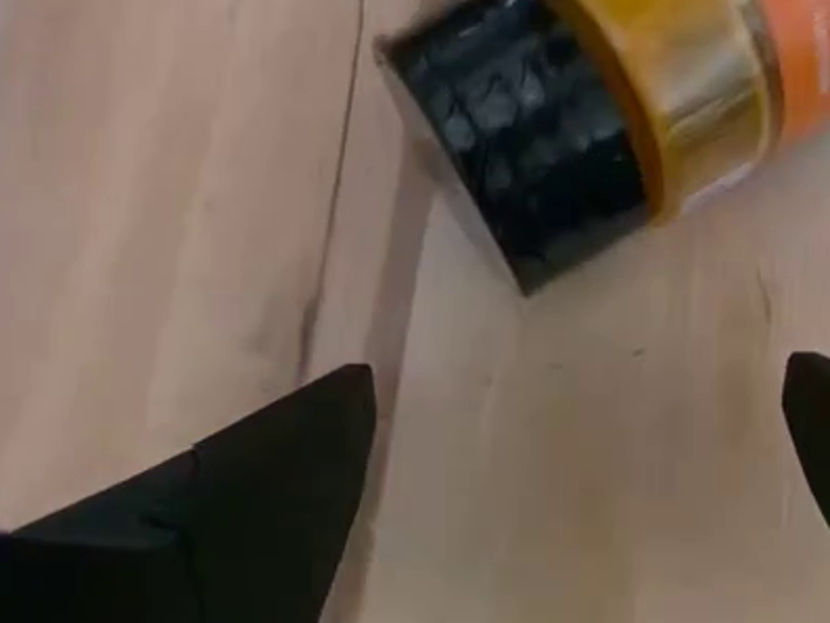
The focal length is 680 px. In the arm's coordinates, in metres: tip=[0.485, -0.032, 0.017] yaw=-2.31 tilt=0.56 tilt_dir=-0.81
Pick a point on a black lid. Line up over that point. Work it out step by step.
Black lid: at (496, 72)
Going straight down, the gripper lands at: (570, 397)
Error right in the picture ~ -0.014 m
Error up in the picture ~ 0.037 m
Picture right, in the arm's axes = (cos(yaw), sin(yaw)) = (cos(-2.31), sin(-2.31)) = (-0.674, -0.739)
Picture up, in the arm's axes = (-sin(yaw), cos(yaw)) = (0.739, -0.674)
Move = error right * picture right + error up * picture up = -0.014 * (-0.674, -0.739) + 0.037 * (0.739, -0.674) = (0.037, -0.015) m
Goal = tip + move = (0.485, -0.032) + (0.037, -0.015) = (0.522, -0.047) m
Distance to move = sqrt(0.037**2 + (-0.015)**2) = 0.040 m
Lined up before moving (within 0.02 m)? 0.040 >= 0.02, so no
